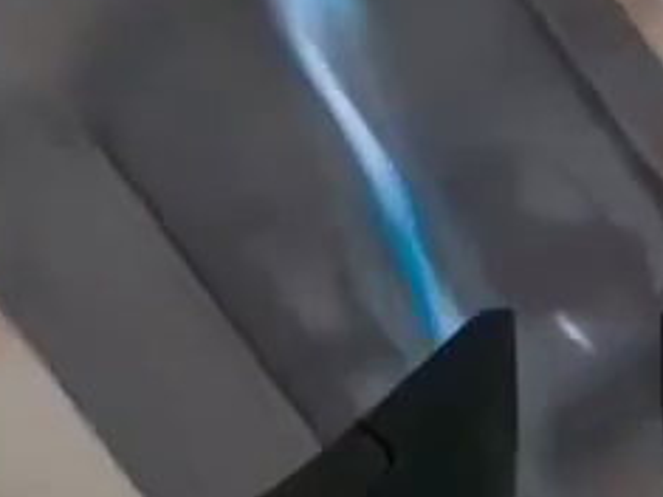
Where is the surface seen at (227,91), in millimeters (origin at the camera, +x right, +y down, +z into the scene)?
(-27, -43, 255)

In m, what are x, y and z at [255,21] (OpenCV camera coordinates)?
(-0.020, -0.061, 0.252)

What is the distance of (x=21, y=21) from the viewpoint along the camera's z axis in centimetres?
26.1

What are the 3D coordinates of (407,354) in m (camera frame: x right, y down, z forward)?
(0.022, 0.029, 0.254)

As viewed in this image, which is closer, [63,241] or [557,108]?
[557,108]

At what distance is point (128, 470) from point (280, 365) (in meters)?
0.051

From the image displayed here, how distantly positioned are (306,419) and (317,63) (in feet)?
0.320

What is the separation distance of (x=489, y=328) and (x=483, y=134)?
0.505 feet

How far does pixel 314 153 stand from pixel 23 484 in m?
0.122

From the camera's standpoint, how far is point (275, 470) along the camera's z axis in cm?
26.4

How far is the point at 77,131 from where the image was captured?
0.261m

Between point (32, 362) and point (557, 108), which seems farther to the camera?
point (32, 362)

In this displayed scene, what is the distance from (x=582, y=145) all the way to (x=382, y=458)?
0.616 feet

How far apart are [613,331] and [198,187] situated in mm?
120

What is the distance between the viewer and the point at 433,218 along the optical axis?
0.822 ft

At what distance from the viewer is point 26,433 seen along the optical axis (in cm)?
27.4

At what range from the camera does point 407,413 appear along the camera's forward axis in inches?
3.13

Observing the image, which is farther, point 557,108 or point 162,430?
point 162,430

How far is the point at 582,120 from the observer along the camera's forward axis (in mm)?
242

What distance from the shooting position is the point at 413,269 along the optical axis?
9.93 inches

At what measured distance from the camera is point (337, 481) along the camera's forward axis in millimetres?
69
